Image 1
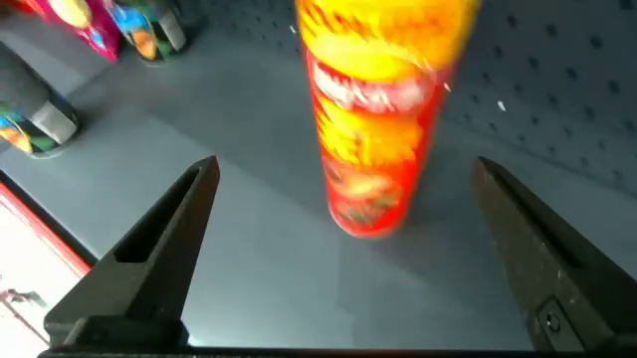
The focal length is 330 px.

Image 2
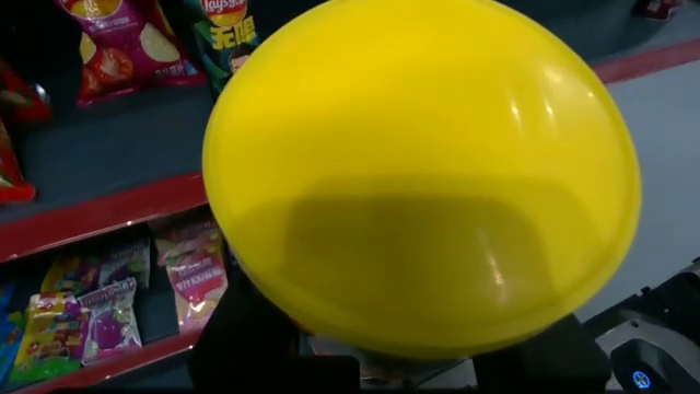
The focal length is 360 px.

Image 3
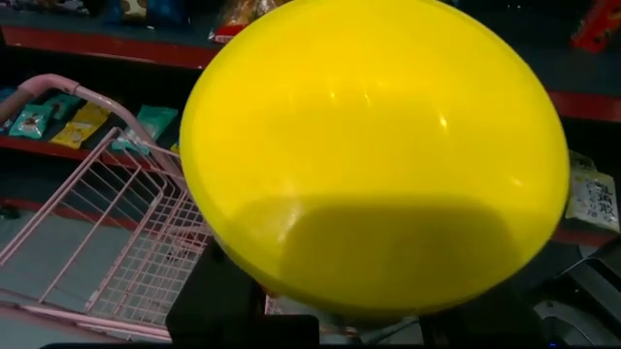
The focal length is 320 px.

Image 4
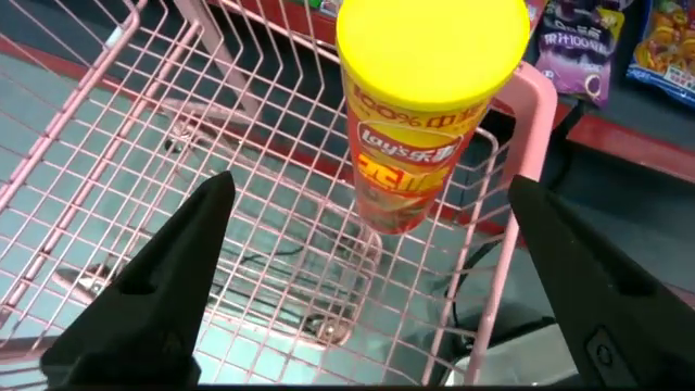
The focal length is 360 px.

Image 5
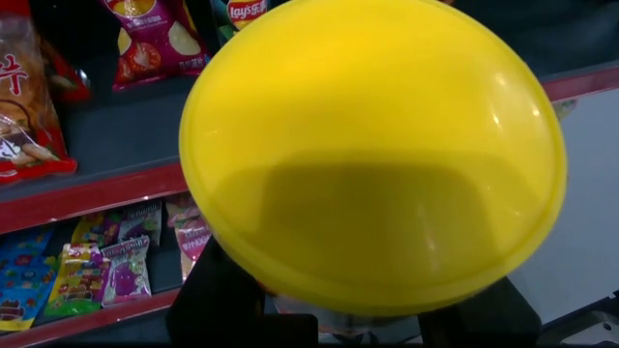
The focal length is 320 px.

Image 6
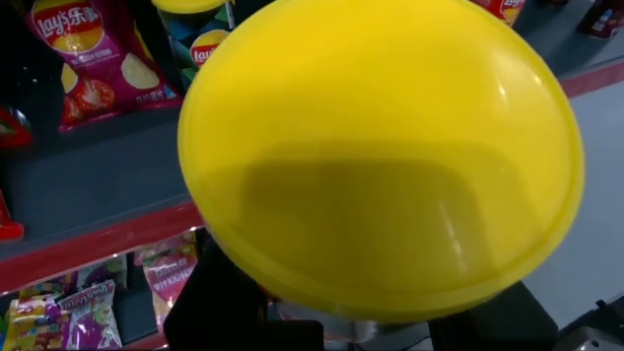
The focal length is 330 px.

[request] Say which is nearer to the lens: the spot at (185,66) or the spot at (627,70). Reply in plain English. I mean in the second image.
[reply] Checking the spot at (185,66) against the spot at (627,70), the one with less depth is the spot at (185,66).
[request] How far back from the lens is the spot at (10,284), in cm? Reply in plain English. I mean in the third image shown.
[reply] The estimated depth of the spot at (10,284) from the camera is 133.1 centimetres.
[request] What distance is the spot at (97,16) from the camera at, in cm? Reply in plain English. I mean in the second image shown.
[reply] From the look of it, the spot at (97,16) is 42.4 centimetres from the camera.
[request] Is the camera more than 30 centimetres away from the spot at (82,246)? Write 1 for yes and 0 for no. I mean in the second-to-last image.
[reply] 1
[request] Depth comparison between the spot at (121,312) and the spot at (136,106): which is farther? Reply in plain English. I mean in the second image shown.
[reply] Comparing the spot at (121,312) with the spot at (136,106), the object at greater depth is the spot at (121,312).
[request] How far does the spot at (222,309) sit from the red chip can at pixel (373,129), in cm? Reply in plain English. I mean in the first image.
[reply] The distance separating the red chip can at pixel (373,129) and the spot at (222,309) is roughly 18.5 centimetres.
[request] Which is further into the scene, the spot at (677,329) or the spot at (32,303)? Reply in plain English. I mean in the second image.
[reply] Of the spot at (677,329) and the spot at (32,303), the more remote from the camera is the spot at (32,303).
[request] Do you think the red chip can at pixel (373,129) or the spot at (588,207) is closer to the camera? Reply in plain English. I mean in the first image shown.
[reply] Between the red chip can at pixel (373,129) and the spot at (588,207), the one closer to the camera is the red chip can at pixel (373,129).
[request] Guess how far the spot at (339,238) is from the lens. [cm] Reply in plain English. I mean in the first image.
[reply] From the lens, the spot at (339,238) is about 27.1 centimetres away.
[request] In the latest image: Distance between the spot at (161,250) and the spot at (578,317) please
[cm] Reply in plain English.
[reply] The Euclidean distance from the spot at (161,250) to the spot at (578,317) measures 75.3 centimetres.
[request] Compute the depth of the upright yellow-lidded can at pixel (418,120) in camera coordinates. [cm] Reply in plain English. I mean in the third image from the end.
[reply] The z-distance from the camera to the upright yellow-lidded can at pixel (418,120) is 13.1 centimetres.
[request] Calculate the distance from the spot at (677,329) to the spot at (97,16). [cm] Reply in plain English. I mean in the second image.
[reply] Straight-line distance, the spot at (677,329) to the spot at (97,16): 73.7 centimetres.
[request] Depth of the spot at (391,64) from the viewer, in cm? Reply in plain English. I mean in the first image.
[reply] From the lens, the spot at (391,64) is about 11.3 centimetres away.
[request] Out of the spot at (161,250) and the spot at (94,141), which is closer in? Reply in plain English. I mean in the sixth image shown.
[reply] Depth-wise, of the spot at (161,250) and the spot at (94,141), the nearer is the spot at (94,141).
